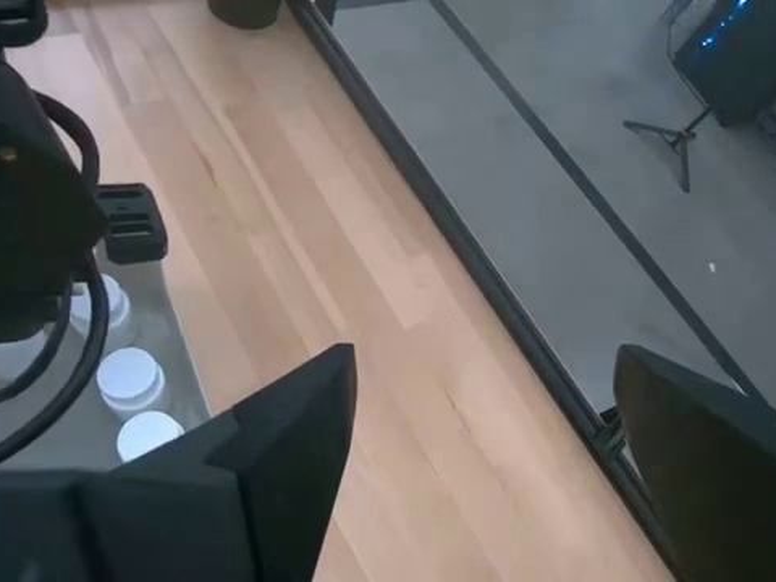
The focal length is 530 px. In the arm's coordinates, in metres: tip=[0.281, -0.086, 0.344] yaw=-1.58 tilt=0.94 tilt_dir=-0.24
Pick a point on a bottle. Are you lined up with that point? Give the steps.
Bottle: at (131, 377)
Where the gripper would land if it went straight down: (304, 544)
Gap right in the image ≈ -0.138 m
Gap up in the image ≈ 0.094 m
Image right, in the arm's axes = (cos(yaw), sin(yaw)) = (cos(-1.58), sin(-1.58)) = (-0.009, -1.000)
Image up, in the arm's axes = (-sin(yaw), cos(yaw)) = (1.000, -0.009)
Move = gap right × image right + gap up × image up = -0.138 × (-0.009, -1.000) + 0.094 × (1.000, -0.009) = (0.095, 0.137) m
Goal = tip + move = (0.281, -0.086) + (0.095, 0.137) = (0.376, 0.051) m
Length of the move = √(0.095² + 0.137²) = 0.167 m
Lined up (within 0.02 m)? 0.167 ≥ 0.02, so no
